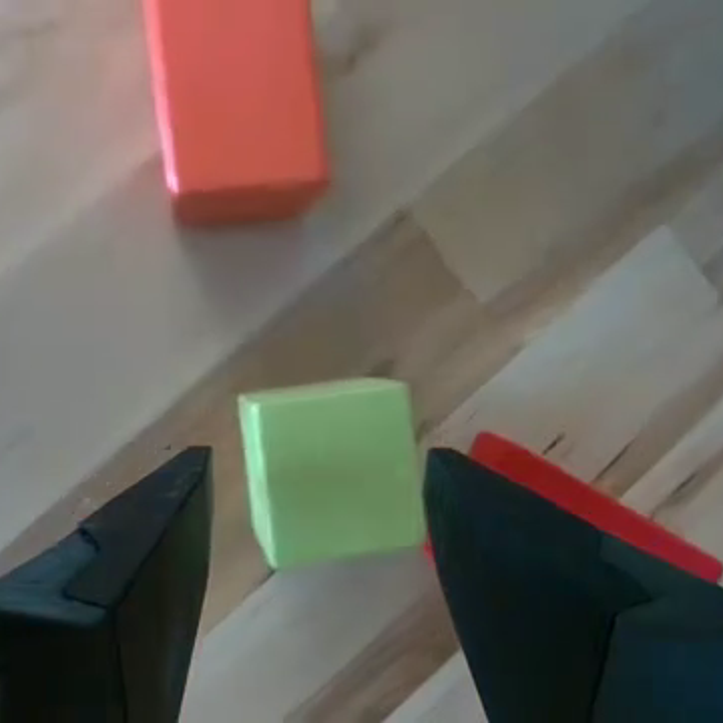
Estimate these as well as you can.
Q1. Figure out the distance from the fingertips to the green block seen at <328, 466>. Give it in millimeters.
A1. 5 millimetres

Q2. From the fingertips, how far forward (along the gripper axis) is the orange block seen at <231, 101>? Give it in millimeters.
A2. 24 millimetres

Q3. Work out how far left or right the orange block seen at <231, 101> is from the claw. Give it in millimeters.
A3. 17 millimetres to the left

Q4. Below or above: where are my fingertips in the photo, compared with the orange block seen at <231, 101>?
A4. below

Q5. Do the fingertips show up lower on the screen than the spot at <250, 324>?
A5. yes

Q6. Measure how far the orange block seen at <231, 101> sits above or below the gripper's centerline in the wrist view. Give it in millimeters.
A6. 60 millimetres up

